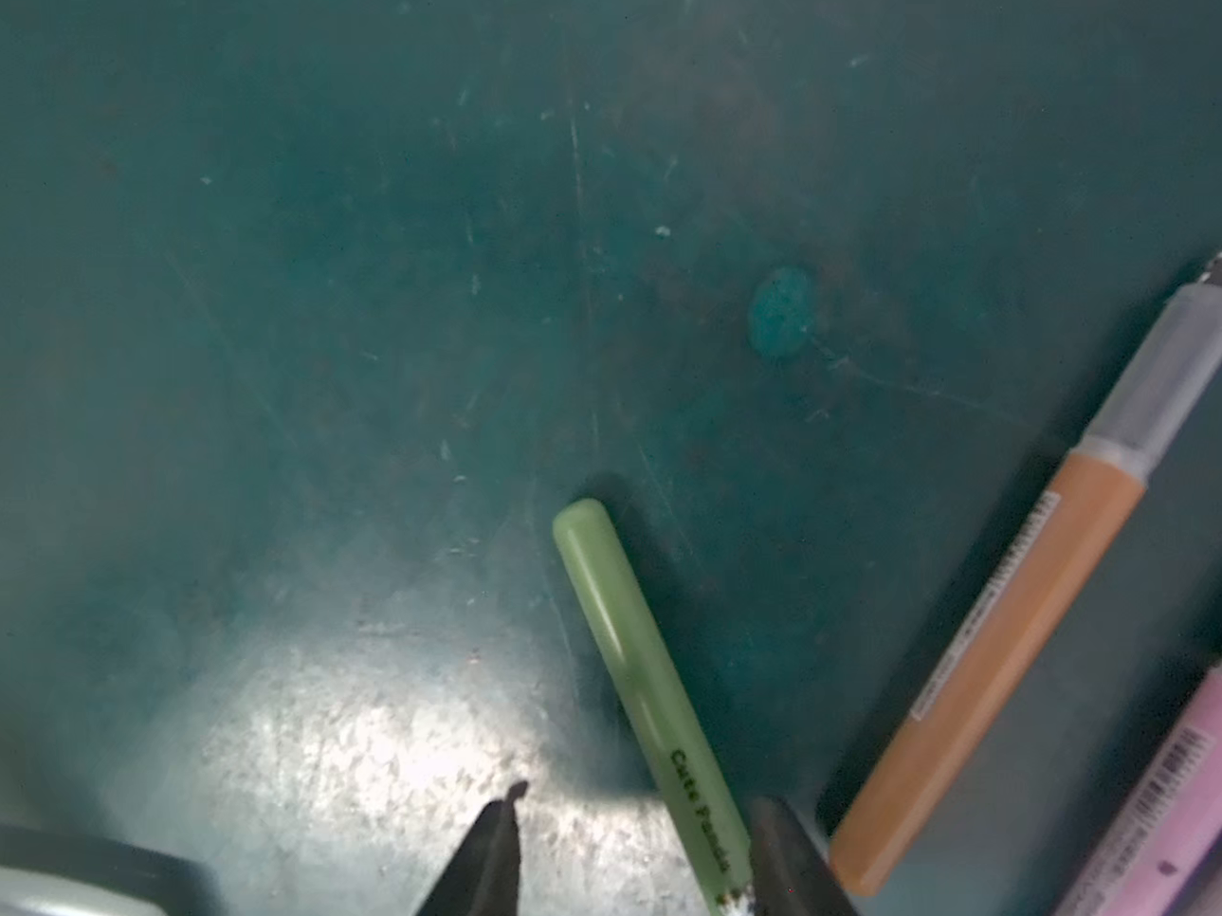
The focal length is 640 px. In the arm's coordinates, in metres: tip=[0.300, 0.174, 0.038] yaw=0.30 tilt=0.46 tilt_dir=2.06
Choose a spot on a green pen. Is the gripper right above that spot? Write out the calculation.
Green pen: pixel (712, 833)
Going straight down, the gripper lands at: (637, 775)
Offset right in the picture ≈ 0.013 m
Offset up in the picture ≈ -0.007 m
Picture right, in the arm's axes = (cos(yaw), sin(yaw)) = (cos(0.30), sin(0.30)) = (0.955, 0.296)
Picture up, in the arm's axes = (-sin(yaw), cos(yaw)) = (-0.296, 0.955)
Move = offset right × picture right + offset up × picture up = 0.013 × (0.955, 0.296) + (-0.007) × (-0.296, 0.955) = (0.014, -0.003) m
Target = tip + move = (0.300, 0.174) + (0.014, -0.003) = (0.314, 0.171) m
Distance to move = √(0.014² + (-0.003)²) = 0.014 m
Lined up (within 0.02 m)? 0.014 < 0.02, so yes
